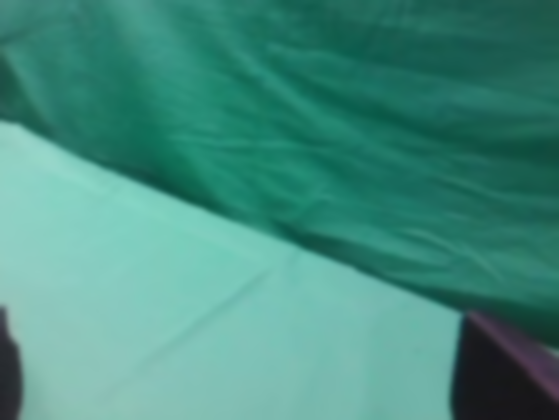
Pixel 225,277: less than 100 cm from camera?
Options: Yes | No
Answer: Yes
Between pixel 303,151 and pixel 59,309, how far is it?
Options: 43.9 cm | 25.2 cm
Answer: 25.2 cm
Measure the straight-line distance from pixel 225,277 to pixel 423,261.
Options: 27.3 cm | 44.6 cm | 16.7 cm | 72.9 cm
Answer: 16.7 cm
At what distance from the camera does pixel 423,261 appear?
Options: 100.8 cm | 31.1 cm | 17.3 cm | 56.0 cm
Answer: 56.0 cm
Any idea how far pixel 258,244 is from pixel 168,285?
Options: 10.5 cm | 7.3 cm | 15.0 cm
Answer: 10.5 cm
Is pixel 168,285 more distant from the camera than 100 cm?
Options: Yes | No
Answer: No
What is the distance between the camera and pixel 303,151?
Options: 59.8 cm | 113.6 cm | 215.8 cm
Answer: 59.8 cm
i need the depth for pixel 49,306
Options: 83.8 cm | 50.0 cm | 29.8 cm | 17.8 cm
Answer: 50.0 cm
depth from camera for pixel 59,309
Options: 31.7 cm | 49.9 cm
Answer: 49.9 cm
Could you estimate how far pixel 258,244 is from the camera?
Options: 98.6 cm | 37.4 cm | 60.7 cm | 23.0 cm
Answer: 60.7 cm
